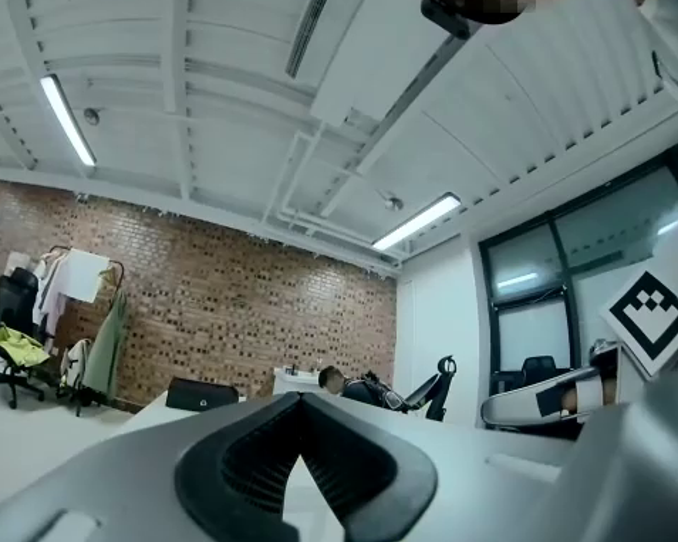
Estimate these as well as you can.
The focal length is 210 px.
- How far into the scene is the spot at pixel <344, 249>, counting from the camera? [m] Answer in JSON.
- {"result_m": 3.24}
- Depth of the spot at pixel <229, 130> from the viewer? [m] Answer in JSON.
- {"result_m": 1.75}
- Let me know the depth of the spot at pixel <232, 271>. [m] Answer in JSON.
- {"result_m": 2.39}
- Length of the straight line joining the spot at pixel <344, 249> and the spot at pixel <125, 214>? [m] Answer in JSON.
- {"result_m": 3.09}
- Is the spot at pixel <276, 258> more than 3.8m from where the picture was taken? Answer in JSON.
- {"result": false}
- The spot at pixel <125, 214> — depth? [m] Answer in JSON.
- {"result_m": 1.89}
